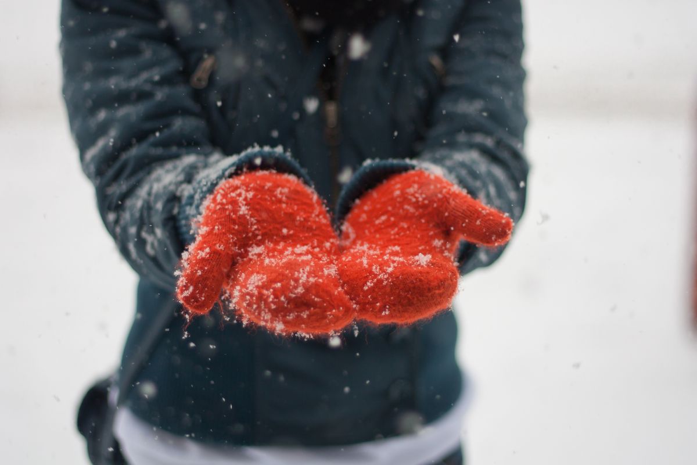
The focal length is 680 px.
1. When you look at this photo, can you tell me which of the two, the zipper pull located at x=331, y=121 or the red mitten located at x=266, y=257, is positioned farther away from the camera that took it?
zipper pull
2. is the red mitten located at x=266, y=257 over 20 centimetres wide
nope
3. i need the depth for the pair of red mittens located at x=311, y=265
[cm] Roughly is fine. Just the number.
51
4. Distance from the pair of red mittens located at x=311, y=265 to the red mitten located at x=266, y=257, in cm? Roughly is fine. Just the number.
4
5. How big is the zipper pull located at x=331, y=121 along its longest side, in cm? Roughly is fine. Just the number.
5
